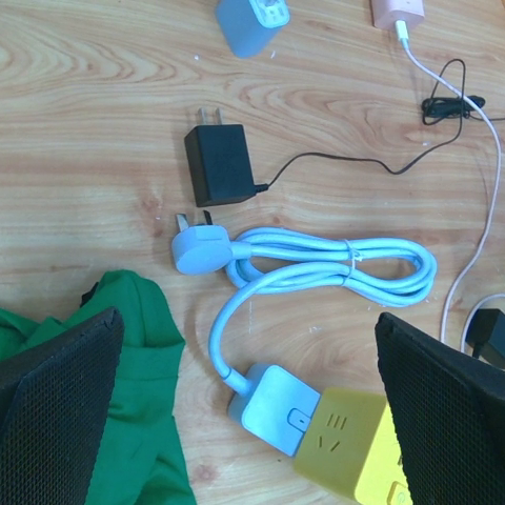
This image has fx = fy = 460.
Q1. If grasping right here misses the black adapter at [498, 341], was the gripper too far to the left or right in the camera view?
A1. Left.

Q2. Say the black adapter is blown rightward. Does it drift toward the edge or the middle of the image?
A2. The edge.

